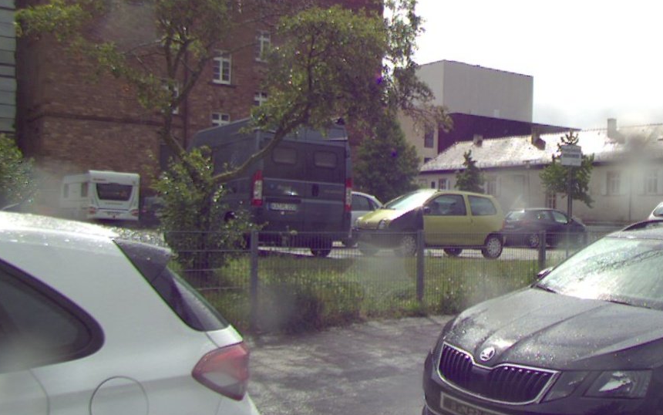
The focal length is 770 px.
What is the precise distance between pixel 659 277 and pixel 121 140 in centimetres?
4263

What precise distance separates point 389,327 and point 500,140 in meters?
69.7

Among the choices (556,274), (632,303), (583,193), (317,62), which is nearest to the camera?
(556,274)

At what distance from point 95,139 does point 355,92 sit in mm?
38660

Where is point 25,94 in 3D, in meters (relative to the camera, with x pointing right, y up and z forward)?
(-17.97, 6.38, 47.58)

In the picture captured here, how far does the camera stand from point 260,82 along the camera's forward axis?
8.94m

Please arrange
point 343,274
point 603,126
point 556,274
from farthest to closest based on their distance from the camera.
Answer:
point 603,126 → point 343,274 → point 556,274

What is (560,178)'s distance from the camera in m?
57.9

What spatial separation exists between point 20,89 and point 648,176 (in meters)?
44.6

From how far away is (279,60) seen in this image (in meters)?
9.08

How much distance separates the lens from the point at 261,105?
10.5 m

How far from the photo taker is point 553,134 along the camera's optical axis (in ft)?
230

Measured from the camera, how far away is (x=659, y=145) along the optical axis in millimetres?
58040

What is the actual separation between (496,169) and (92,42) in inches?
2546

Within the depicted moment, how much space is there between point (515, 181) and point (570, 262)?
6654cm

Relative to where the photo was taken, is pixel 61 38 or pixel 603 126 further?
pixel 603 126

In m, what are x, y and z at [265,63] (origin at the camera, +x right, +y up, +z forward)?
(-0.74, 1.59, 9.00)

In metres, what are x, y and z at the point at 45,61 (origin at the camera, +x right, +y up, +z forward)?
(-15.36, 7.60, 43.56)

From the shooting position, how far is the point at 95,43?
28.9 feet

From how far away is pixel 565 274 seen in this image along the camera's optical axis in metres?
5.43

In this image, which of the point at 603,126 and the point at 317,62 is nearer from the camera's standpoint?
the point at 317,62

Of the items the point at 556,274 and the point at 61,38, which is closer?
the point at 556,274

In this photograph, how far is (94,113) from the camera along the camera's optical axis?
45.0 meters
